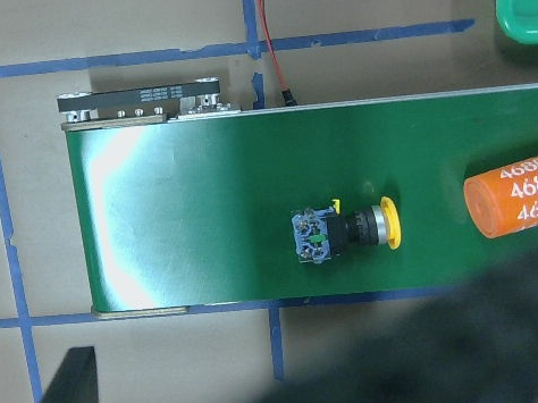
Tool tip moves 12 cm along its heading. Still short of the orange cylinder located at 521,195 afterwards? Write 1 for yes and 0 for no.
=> 1
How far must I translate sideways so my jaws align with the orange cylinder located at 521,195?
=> Right: 20.1 cm.
